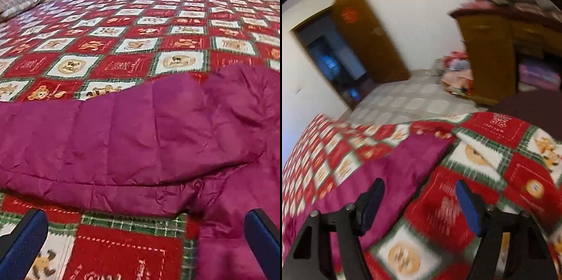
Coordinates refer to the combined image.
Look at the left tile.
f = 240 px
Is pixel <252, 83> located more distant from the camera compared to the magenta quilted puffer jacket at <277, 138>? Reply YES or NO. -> YES.
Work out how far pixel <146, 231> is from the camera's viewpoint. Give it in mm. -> Maybe 162 mm.
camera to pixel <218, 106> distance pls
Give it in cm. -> About 20.3 cm.
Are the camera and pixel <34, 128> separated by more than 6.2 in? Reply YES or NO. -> YES.
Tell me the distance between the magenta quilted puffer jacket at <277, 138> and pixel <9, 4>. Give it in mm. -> About 1245 mm.
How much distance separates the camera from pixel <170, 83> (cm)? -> Looks like 23.2 cm.
